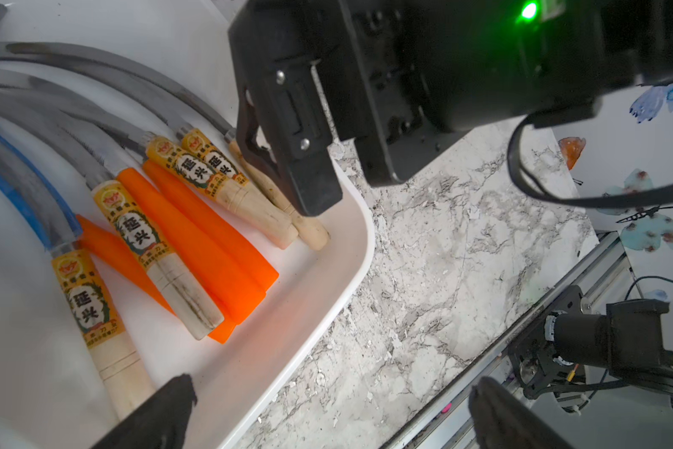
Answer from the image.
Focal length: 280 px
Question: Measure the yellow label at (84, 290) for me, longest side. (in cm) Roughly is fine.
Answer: Around 6 cm.

